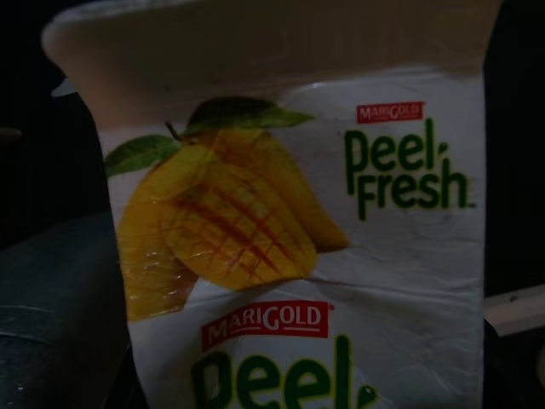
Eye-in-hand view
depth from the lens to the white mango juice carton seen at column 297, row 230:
63 millimeters
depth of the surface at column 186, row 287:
62 millimeters
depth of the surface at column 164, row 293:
62 millimeters
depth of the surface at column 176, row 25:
55 millimeters
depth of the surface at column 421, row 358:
62 millimeters
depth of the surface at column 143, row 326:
61 millimeters
